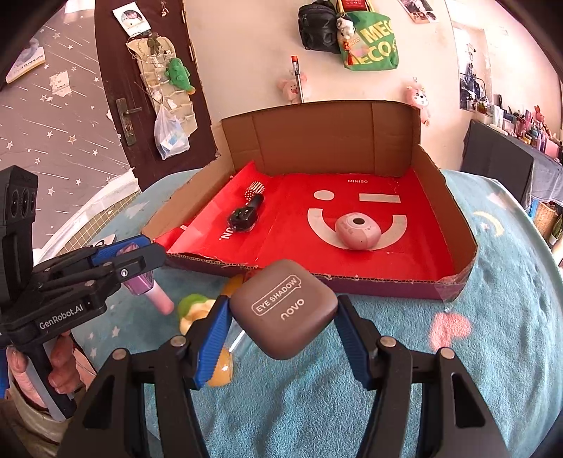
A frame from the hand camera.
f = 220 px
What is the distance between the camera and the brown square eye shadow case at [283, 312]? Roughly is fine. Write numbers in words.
ten centimetres
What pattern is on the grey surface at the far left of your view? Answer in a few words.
Small stars and thin lines
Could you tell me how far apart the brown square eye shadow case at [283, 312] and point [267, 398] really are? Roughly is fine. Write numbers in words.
nine centimetres
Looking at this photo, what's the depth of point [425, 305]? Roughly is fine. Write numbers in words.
sixteen centimetres
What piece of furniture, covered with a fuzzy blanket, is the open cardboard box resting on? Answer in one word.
Bed
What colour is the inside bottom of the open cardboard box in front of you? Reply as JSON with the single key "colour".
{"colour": "red"}
